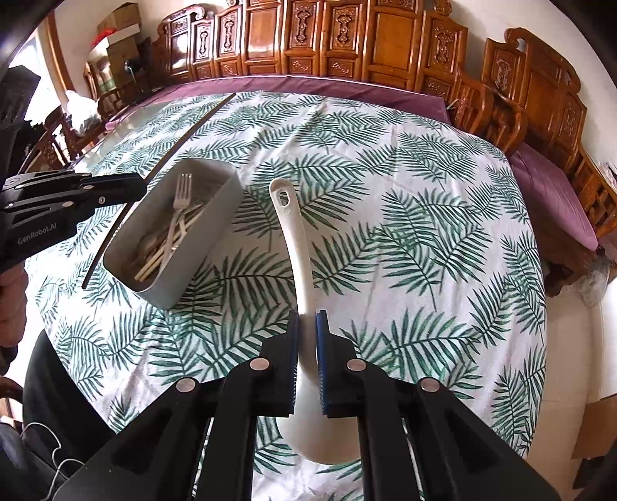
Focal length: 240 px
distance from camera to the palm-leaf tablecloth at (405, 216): 11.9 inches.
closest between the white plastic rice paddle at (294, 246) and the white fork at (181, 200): The white plastic rice paddle.
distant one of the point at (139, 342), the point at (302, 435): The point at (139, 342).
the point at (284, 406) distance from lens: 2.6 inches.
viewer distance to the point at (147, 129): 20.8 inches.
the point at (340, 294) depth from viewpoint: 9.9 inches.
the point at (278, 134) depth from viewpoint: 16.5 inches.
